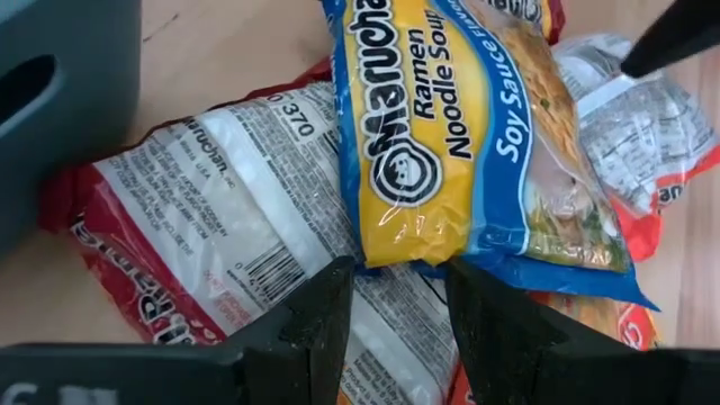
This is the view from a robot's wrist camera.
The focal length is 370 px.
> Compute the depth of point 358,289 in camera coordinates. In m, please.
0.112 m.
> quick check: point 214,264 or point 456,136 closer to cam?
Point 214,264.
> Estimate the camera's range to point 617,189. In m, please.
0.168 m.
